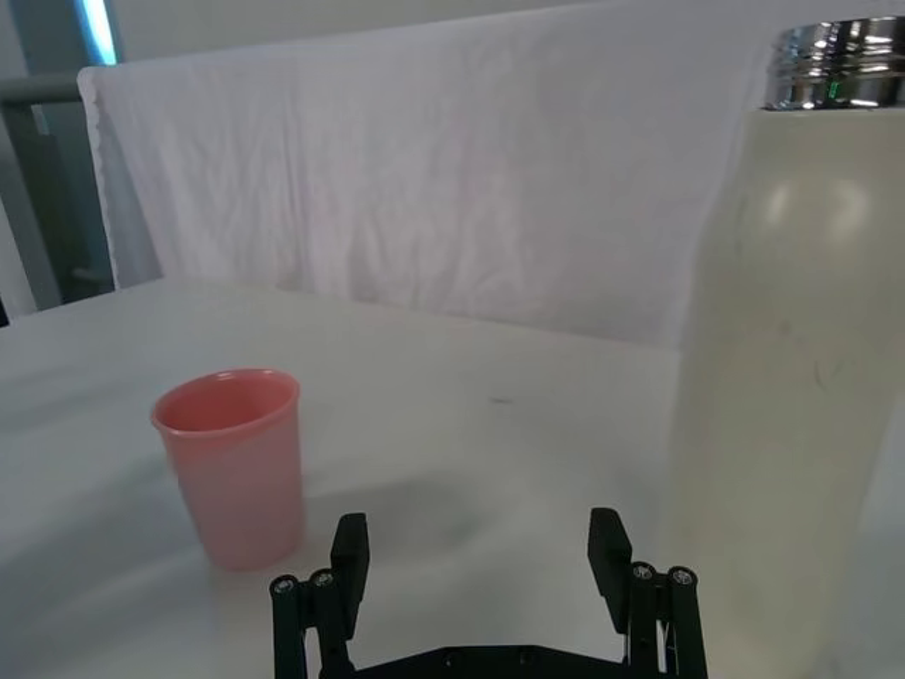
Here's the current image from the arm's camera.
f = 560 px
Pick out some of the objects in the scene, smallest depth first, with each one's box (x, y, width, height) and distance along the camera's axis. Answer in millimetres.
white bottle: [666, 17, 239, 662]; 164 mm
pink cup: [151, 369, 152, 201]; 243 mm
white cloth: [79, 0, 765, 345]; 577 mm

